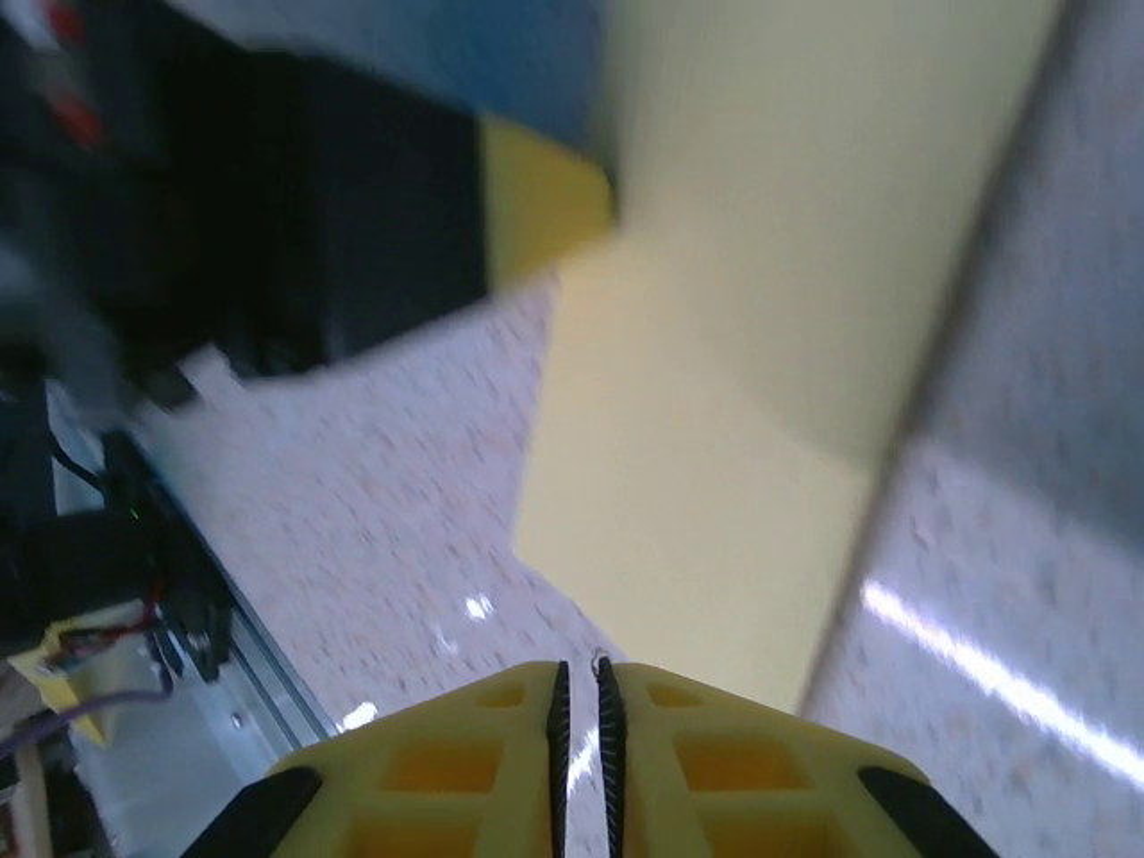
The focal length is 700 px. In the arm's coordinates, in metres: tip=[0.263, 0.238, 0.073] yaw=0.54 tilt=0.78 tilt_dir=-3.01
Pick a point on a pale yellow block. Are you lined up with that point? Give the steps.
Pale yellow block: pixel (808, 143)
Spot straight below the gripper: (809, 561)
Offset right in the image ≈ -0.004 m
Offset up in the image ≈ 0.081 m
Image right, in the arm's axes = (cos(yaw), sin(yaw)) = (cos(0.54), sin(0.54)) = (0.858, 0.514)
Image up, in the arm's axes = (-sin(yaw), cos(yaw)) = (-0.514, 0.858)
Move = offset right * image right + offset up * image up = -0.004 * (0.858, 0.514) + 0.081 * (-0.514, 0.858) = (-0.045, 0.067) m
Target = tip + move = (0.263, 0.238) + (-0.045, 0.067) = (0.218, 0.305) m
Distance to move = sqrt((-0.045)^2 + 0.067^2) = 0.081 m
Lined up (within 0.02 m)? 0.081 >= 0.02, so no
